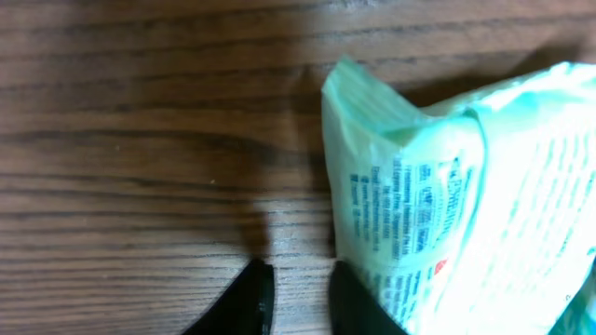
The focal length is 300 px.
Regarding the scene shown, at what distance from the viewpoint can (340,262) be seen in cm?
8.6

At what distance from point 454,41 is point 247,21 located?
53 millimetres

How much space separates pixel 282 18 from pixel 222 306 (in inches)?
2.59

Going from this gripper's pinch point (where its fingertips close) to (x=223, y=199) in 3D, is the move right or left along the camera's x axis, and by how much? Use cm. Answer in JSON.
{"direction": "left", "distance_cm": 2.1}

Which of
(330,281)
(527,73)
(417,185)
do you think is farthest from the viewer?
(330,281)

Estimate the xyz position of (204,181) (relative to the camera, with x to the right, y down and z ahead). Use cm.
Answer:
(-2.7, 0.4, 8.5)

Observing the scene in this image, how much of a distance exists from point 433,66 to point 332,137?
36 millimetres

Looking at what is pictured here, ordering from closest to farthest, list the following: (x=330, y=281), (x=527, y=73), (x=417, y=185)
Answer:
(x=417, y=185)
(x=527, y=73)
(x=330, y=281)

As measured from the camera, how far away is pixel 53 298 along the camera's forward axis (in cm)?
9.6

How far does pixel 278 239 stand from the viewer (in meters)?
0.097

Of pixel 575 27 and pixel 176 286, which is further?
pixel 176 286

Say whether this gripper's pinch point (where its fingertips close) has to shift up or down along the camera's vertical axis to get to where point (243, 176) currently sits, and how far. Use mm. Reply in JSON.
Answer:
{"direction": "up", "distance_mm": 31}

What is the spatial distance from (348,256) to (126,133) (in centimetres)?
6.5

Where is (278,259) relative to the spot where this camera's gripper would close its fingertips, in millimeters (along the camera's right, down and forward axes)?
(-6, -4, 5)

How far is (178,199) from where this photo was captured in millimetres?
87

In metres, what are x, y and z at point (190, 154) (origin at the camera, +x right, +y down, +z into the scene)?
(-0.029, -0.004, 0.081)

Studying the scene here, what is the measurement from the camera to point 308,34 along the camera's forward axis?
7.2 centimetres

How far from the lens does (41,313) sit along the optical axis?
98 millimetres

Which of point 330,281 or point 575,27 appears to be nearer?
point 575,27

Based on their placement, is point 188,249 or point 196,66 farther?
point 188,249

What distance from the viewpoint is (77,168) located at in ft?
0.261

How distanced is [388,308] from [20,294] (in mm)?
112

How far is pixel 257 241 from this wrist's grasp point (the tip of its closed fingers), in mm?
16

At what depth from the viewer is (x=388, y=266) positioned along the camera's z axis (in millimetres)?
71

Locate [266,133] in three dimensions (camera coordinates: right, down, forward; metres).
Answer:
(-0.009, -0.009, 0.082)

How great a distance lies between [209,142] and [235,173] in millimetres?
11

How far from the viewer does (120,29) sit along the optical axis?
2.65 inches
